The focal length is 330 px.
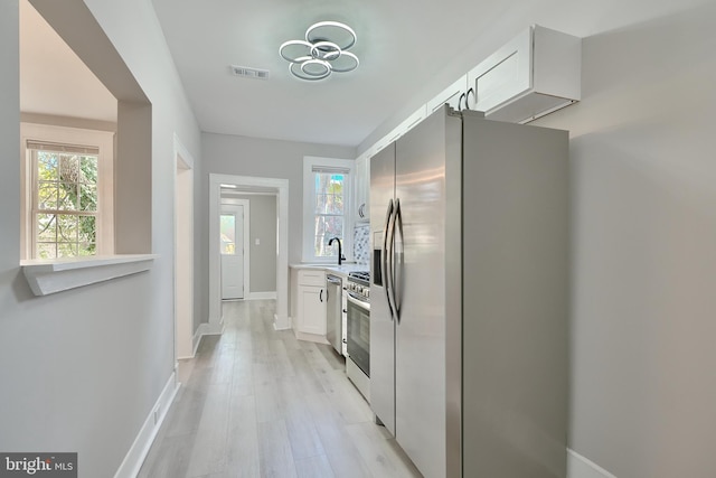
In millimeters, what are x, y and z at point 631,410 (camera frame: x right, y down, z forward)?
(1188, 743, 1411)

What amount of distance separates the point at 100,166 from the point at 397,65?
11.3 feet

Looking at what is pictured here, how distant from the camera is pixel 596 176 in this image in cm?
156

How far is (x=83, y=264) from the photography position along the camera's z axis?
1.16 m

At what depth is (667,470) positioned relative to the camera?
1292 millimetres

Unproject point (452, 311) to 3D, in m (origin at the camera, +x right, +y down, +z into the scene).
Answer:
(0.42, 0.32, 1.43)

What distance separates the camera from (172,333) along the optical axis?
2695mm

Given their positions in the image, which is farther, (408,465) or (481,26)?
(481,26)

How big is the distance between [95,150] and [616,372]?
4.90 metres

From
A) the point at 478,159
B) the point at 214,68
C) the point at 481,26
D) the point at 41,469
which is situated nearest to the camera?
the point at 41,469

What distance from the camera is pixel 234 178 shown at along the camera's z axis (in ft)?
14.5

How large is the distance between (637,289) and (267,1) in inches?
96.7

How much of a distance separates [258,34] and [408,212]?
5.52 ft

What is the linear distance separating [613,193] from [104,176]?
461cm

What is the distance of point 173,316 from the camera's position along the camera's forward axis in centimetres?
274

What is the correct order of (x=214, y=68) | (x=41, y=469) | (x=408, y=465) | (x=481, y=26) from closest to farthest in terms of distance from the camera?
(x=41, y=469), (x=408, y=465), (x=481, y=26), (x=214, y=68)

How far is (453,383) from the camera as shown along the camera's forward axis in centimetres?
143

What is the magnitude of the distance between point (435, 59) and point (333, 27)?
90 centimetres

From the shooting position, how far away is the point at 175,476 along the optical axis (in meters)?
1.72

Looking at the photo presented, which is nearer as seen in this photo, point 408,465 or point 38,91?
point 408,465

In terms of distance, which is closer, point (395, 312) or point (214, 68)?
point (395, 312)

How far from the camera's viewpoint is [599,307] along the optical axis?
5.08ft

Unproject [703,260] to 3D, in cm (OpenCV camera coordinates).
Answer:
(127, 8, 120)
